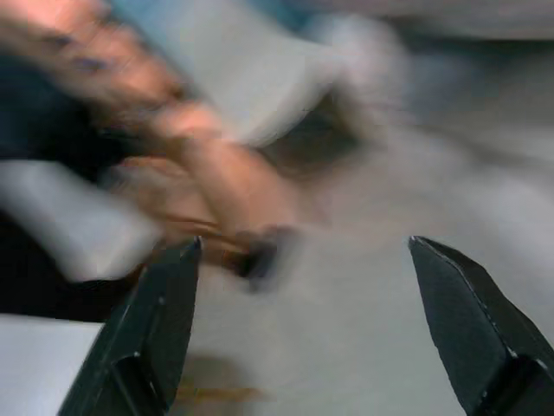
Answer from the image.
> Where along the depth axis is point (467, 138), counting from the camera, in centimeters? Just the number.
86.2
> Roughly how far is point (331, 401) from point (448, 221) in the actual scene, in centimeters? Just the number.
56.9
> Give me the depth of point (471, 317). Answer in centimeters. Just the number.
7.8
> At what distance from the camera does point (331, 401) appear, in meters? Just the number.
0.945
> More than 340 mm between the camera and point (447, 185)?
yes
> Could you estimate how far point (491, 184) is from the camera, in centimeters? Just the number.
82.3
